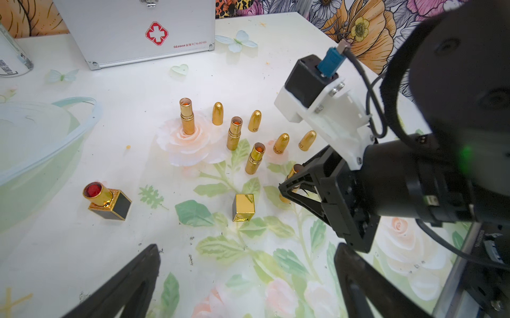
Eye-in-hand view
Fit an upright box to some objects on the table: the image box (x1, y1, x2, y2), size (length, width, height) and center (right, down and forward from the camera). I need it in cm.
gold square lipstick cap: [83, 182, 132, 220], [2.6, 2.5, 6.2], [-15.9, 4.7, 19.5] cm
gold square lipstick cap: [232, 194, 255, 222], [2.5, 2.1, 3.8], [-1.7, 6.2, 23.6] cm
gold bullet-shaped cap: [273, 133, 290, 154], [1.9, 1.3, 3.6], [4.4, -2.2, 30.6] cm
gold bullet-shaped cap: [212, 102, 224, 126], [1.4, 1.4, 3.7], [-6.4, -7.1, 30.8] cm
gold bullet-shaped cap: [248, 110, 261, 132], [1.5, 1.4, 3.6], [0.0, -6.1, 31.8] cm

